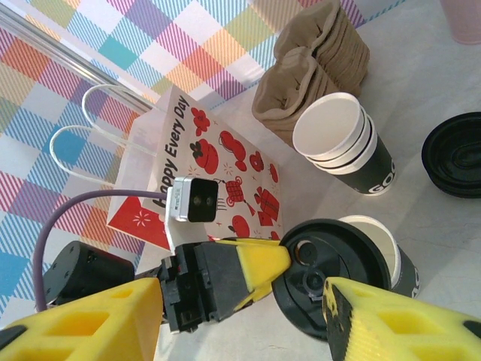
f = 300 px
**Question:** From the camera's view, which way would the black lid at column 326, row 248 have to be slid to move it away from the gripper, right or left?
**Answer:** Right

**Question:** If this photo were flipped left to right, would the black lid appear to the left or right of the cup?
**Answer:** Right

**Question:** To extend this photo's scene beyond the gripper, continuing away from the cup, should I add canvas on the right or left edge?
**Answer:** Left

